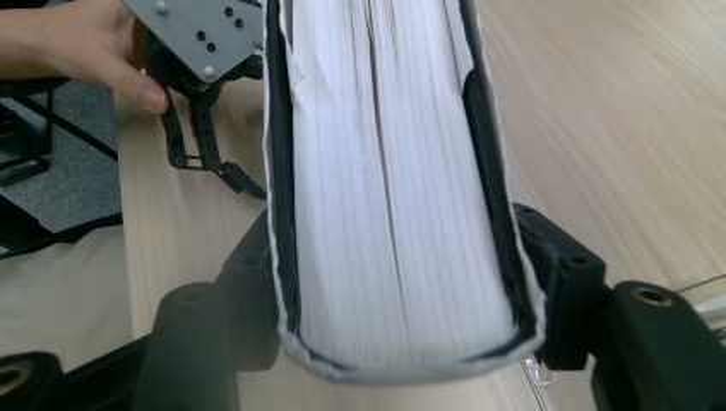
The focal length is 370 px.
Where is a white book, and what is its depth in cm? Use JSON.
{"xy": [406, 312], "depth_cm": 8.7}
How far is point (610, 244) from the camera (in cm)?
26.9
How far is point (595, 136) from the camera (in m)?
0.305
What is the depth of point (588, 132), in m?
0.306
